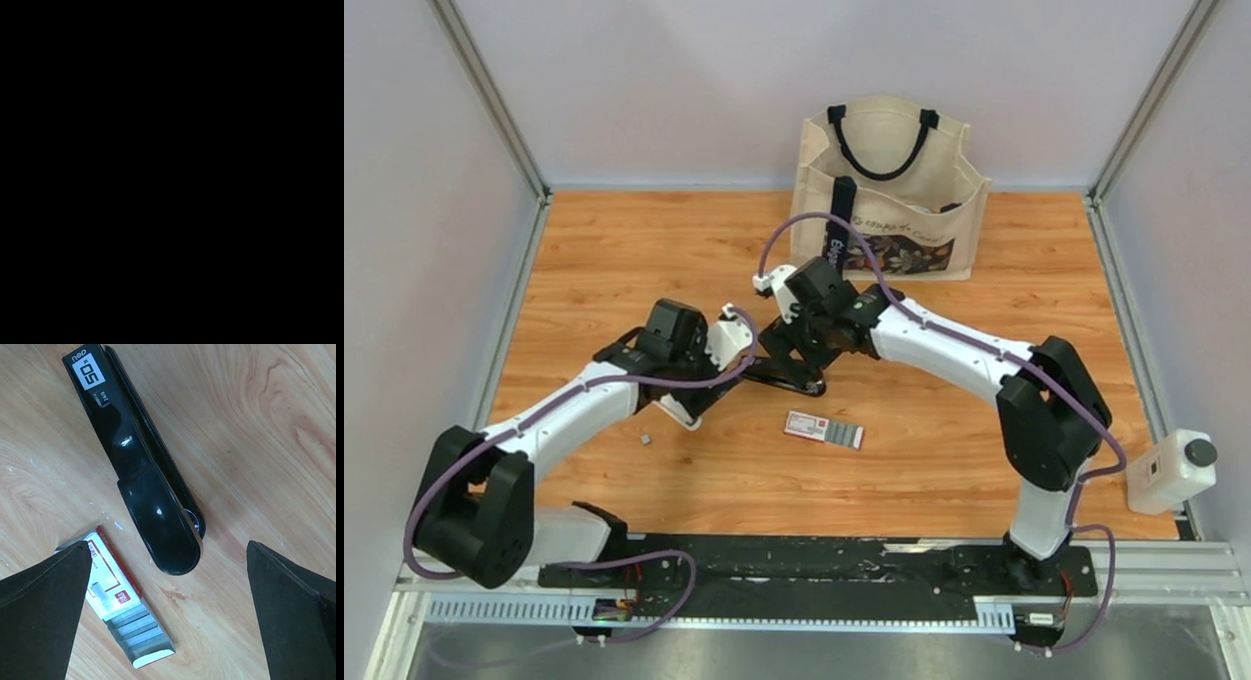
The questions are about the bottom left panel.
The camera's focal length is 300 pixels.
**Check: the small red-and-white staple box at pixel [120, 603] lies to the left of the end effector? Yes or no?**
yes

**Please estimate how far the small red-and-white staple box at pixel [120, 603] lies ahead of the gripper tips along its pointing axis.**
About 1.4 cm along the axis.

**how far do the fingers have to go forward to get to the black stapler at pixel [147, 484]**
The black stapler at pixel [147, 484] is 3.4 cm ahead.

